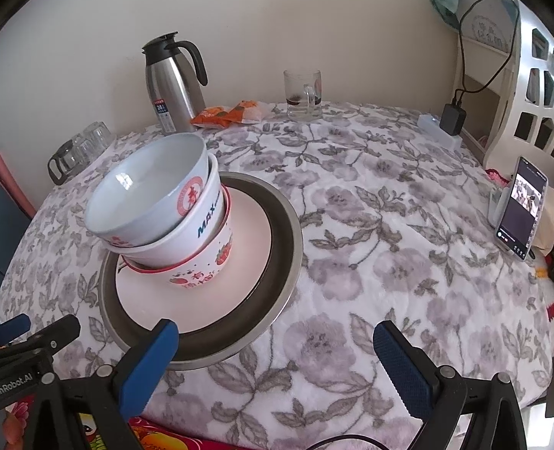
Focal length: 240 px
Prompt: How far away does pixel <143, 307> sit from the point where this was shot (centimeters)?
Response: 19.3 cm

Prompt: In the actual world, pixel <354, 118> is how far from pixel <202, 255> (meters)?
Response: 0.485 m

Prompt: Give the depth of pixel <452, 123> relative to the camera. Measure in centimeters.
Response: 37.1 cm

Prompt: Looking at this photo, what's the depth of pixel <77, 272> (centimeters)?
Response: 30.1 cm

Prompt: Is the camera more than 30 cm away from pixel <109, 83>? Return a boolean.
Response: true

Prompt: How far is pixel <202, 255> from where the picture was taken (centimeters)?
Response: 17.3 cm

